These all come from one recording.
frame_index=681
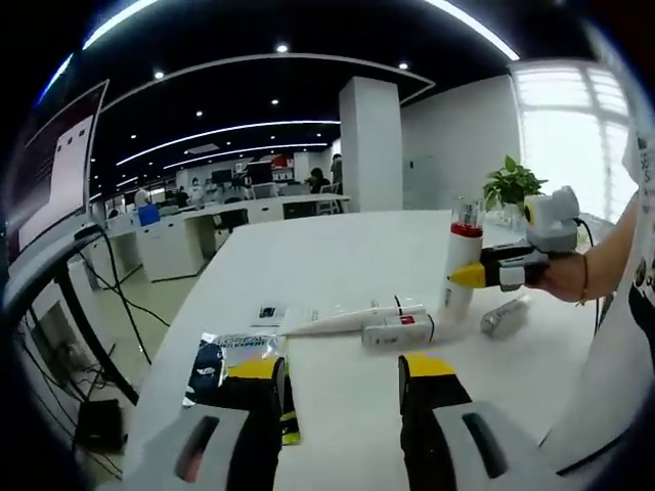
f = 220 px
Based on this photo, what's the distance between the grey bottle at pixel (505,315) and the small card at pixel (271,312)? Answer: 32.4 cm
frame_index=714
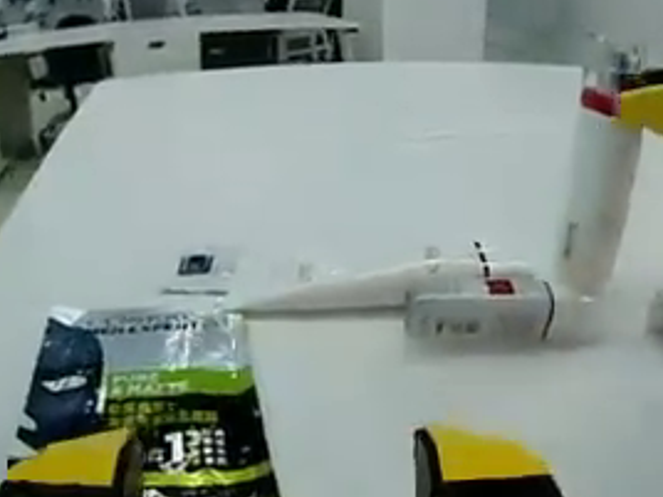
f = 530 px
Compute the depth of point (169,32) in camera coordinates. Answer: 213.1 cm
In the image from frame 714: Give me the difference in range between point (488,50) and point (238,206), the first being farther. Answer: 323.9 cm
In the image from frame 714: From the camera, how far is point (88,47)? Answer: 276.6 cm
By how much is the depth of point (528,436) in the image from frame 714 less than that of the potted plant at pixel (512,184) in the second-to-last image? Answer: 54.1 cm
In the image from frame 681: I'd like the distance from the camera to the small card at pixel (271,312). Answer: 30.2 cm
